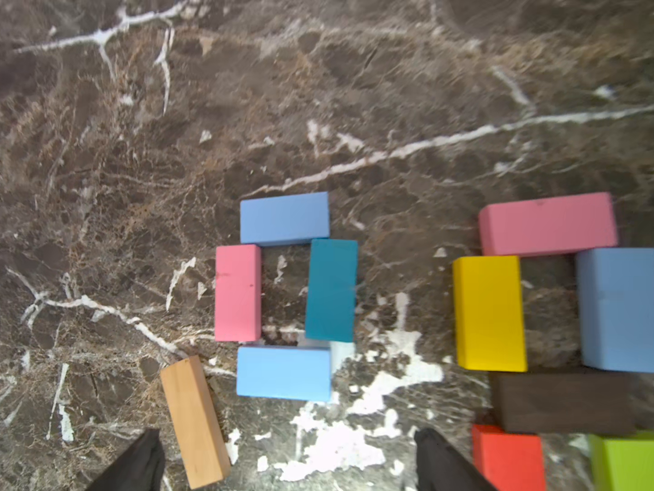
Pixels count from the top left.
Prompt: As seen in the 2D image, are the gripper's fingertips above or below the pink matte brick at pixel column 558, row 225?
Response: The gripper's fingertips appear below the pink matte brick at pixel column 558, row 225 in the 2D image.

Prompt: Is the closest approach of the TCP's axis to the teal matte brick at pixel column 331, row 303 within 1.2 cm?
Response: No

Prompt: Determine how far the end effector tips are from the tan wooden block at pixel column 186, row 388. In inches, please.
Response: I'd put it at 5.1 in.

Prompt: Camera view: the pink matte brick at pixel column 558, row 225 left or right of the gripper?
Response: That's right.

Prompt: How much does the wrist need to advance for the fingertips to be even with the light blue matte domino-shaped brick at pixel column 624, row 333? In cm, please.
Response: 6.8 cm from the fingertips.

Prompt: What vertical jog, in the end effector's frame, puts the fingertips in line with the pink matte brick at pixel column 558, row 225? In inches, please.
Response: Shift 1.3 in up.

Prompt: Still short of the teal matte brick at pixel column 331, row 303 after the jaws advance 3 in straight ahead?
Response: Yes

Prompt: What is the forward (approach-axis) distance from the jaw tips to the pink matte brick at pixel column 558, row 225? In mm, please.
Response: Roughly 103 mm.

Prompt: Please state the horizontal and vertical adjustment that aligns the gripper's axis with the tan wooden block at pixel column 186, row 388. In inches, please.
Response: Move the gripper 2.7 in left and 2.7 in down.

